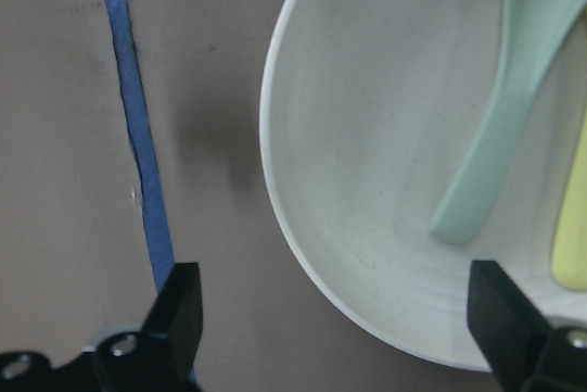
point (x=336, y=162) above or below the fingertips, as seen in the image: Above.
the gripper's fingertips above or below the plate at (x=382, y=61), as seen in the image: Below.
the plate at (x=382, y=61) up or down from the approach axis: Up.
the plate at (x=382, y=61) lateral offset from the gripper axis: 1.9 centimeters right.
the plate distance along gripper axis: 4.8 centimeters.
